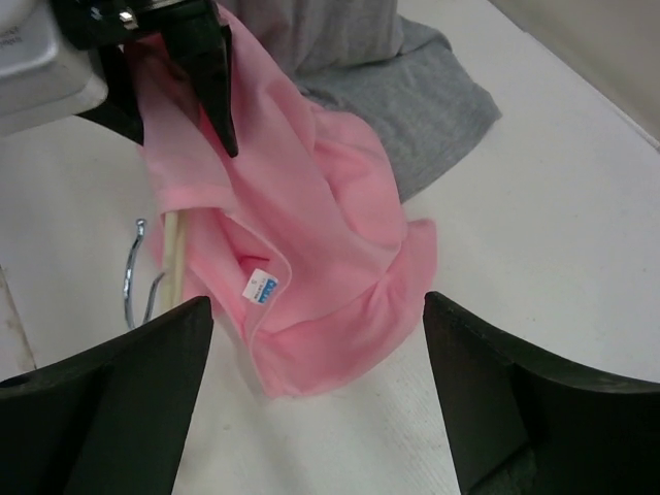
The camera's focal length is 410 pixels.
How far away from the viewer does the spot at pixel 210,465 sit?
I'd estimate 32.5 centimeters.
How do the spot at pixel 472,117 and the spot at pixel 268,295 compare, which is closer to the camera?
The nearer one is the spot at pixel 268,295.
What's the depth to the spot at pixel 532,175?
It's 46.7 centimeters away.
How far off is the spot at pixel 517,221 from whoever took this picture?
That's 44.0 centimeters.
